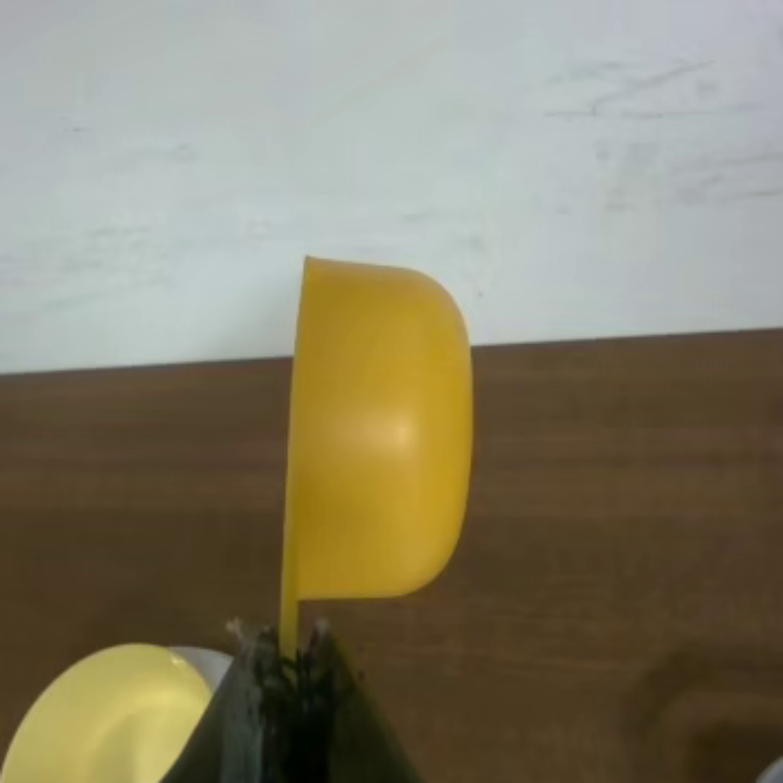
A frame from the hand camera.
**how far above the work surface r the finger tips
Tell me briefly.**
To bring its tips level with the work surface, the hand must descend 12.9 inches.

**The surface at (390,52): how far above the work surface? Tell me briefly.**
Relative to the work surface, the height of the surface at (390,52) is 9.3 inches.

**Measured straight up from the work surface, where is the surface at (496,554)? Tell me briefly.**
The surface at (496,554) is 0.0 inches above the work surface.

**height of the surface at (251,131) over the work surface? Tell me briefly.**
Relative to the work surface, the height of the surface at (251,131) is 8.1 inches.

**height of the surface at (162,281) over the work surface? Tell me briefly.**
Measured up from the work surface, the surface at (162,281) is at 3.7 inches.

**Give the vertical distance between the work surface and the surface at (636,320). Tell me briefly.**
The surface at (636,320) is 0.6 inches above the work surface.

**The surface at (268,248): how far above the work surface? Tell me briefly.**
Relative to the work surface, the height of the surface at (268,248) is 4.5 inches.

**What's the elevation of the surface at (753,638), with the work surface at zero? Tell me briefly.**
The surface at (753,638) is 0.0 inches above the work surface.

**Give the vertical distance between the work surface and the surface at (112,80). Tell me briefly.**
Measured up from the work surface, the surface at (112,80) is at 10.0 inches.

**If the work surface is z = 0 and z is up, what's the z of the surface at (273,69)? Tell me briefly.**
The surface at (273,69) is 9.4 inches above the work surface.

